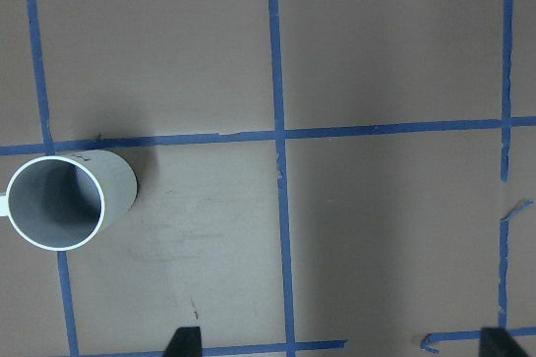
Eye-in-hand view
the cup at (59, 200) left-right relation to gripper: left
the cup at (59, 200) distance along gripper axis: 29.9 centimeters
